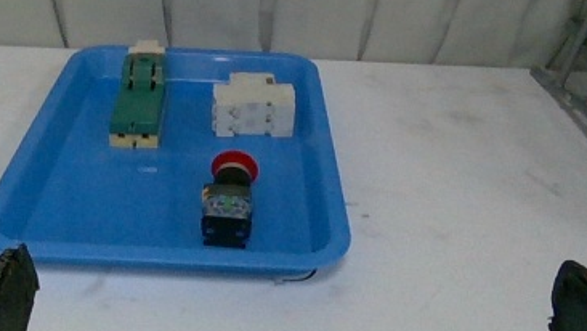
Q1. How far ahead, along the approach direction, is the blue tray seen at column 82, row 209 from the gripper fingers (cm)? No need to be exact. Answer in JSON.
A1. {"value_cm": 33}

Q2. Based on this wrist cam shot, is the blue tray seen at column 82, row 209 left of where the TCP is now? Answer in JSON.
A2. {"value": true}

